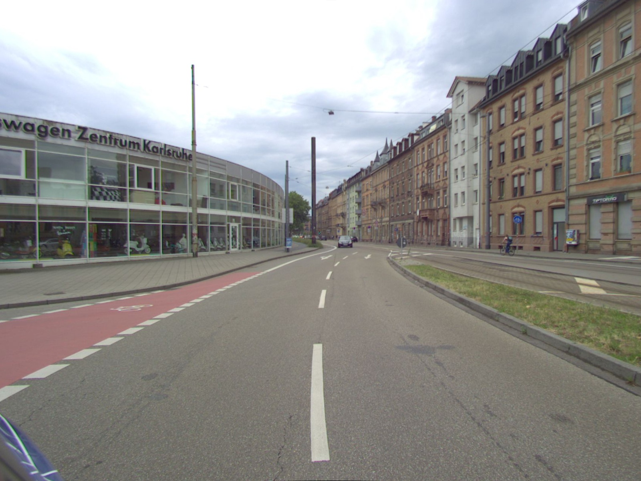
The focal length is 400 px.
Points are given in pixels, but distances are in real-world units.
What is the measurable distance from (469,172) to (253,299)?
38.0 meters

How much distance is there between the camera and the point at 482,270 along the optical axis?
50.8 ft

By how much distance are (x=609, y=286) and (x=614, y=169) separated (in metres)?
18.8

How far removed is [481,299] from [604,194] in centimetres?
2358

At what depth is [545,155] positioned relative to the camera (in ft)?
101

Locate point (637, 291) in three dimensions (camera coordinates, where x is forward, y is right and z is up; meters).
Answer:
(9.56, 7.80, -1.21)

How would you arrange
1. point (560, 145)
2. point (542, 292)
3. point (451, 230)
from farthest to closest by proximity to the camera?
1. point (451, 230)
2. point (560, 145)
3. point (542, 292)

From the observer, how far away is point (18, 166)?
2368 cm

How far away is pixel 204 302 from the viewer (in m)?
9.82

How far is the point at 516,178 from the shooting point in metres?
35.2

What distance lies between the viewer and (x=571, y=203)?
28.4 meters

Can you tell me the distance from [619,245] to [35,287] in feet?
98.9

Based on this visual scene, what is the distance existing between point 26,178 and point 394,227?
5735cm

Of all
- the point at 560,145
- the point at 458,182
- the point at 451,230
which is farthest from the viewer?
the point at 451,230

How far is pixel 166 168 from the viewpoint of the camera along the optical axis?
27.8m

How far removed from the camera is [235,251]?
108 feet

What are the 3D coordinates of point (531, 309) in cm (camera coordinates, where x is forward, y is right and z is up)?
(668, 360, -114)

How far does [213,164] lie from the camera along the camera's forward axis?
30018 mm

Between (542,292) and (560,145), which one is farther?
(560,145)

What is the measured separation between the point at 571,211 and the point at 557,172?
3.46 meters

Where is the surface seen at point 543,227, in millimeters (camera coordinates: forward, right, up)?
(31429, 17838, 971)

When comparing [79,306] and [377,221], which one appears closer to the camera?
[79,306]

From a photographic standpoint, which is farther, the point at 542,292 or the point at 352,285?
the point at 352,285
